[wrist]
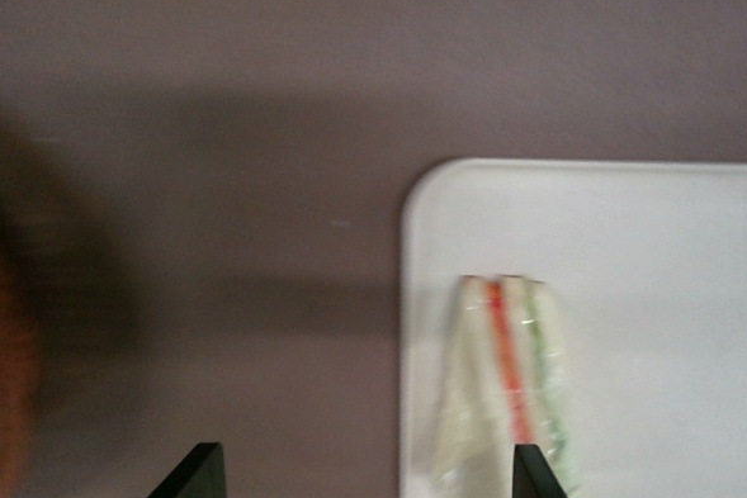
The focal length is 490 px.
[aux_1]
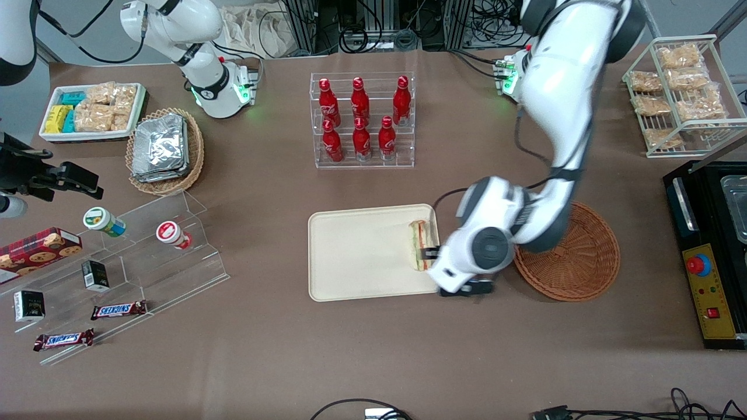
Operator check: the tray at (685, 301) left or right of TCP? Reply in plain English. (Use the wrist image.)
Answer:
Going by the photo, right.
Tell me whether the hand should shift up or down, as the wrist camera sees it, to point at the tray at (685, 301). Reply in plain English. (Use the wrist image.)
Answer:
In the picture, up.
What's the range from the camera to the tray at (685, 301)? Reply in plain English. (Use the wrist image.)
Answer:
About 28.4 centimeters from the camera.
